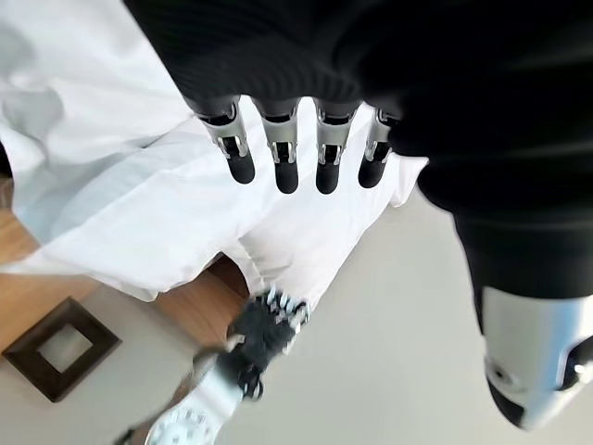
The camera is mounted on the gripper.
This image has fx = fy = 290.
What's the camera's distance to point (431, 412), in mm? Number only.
628
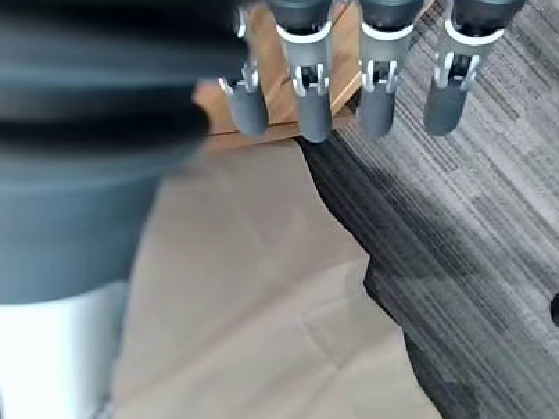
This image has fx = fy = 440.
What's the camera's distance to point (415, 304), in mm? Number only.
707
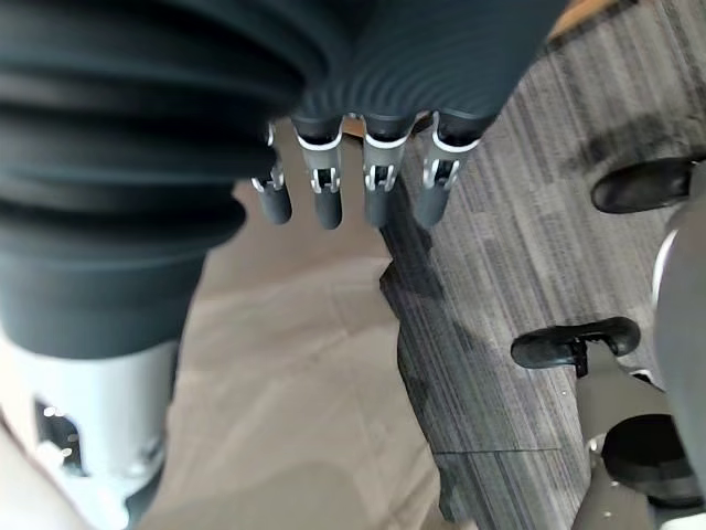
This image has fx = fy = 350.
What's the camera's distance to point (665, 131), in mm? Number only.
485
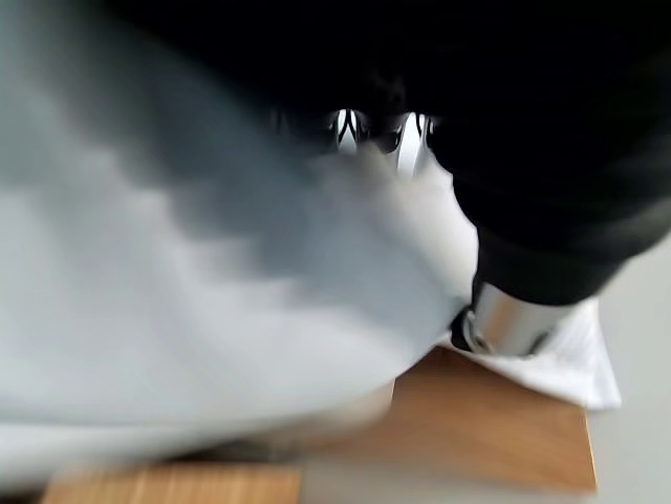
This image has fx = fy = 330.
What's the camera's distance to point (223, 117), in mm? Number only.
98
